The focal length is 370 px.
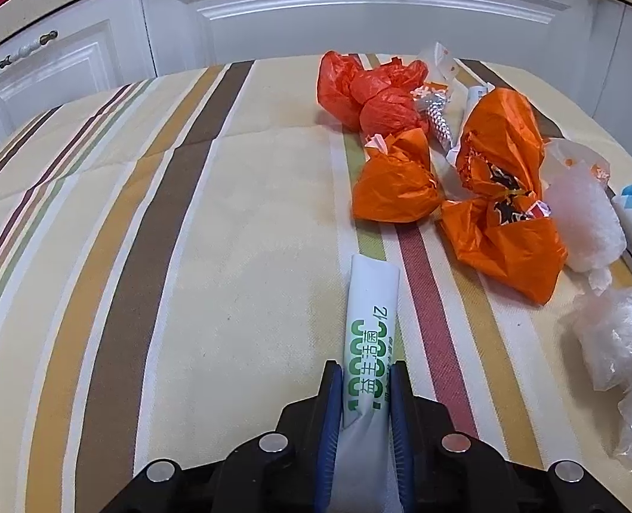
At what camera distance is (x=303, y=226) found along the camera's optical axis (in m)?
0.192

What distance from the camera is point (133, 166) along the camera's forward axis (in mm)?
260

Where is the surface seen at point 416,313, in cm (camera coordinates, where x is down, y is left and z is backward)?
(2.4, -4.2, -15.0)

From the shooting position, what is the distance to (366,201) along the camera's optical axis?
17.5 cm

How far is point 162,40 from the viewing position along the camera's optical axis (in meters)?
0.466

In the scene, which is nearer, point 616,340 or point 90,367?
point 616,340

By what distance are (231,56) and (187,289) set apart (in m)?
0.477

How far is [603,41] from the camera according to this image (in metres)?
0.478

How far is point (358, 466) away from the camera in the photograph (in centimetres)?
9.7

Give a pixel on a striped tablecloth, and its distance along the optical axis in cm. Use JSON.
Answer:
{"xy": [139, 267], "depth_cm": 18.3}

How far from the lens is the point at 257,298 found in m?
0.163

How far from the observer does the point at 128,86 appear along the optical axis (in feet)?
1.413

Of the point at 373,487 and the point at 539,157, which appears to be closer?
the point at 373,487

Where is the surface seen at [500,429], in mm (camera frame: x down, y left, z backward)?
(63, -66, -111)

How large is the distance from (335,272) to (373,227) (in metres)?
0.036

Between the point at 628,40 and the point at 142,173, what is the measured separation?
0.802m

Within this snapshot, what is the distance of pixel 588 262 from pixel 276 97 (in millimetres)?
289

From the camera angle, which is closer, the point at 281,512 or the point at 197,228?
the point at 281,512
